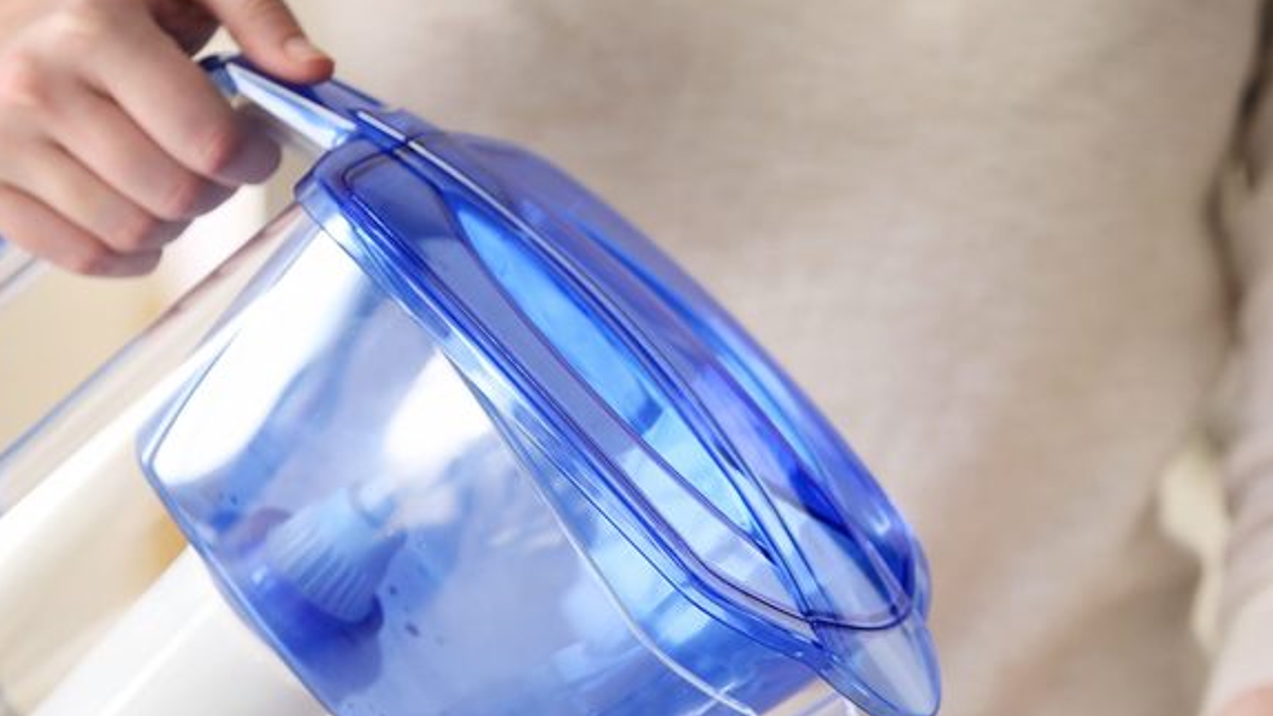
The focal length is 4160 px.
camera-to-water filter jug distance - 999 mm
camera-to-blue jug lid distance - 966 mm
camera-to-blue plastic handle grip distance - 1183 mm
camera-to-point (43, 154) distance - 1108 mm
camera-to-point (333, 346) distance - 1007 mm
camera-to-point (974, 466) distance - 1459 mm
